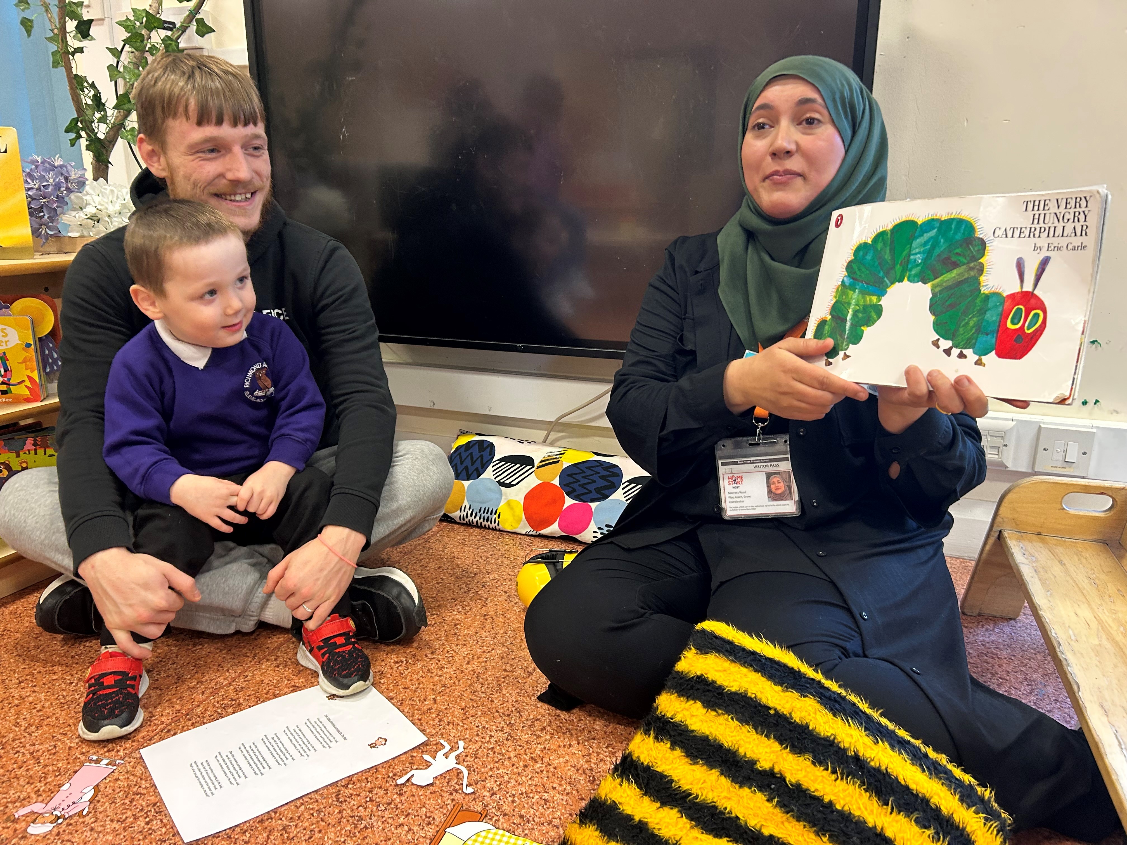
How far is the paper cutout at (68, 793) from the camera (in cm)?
99.9
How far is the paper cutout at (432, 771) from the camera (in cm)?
104.6
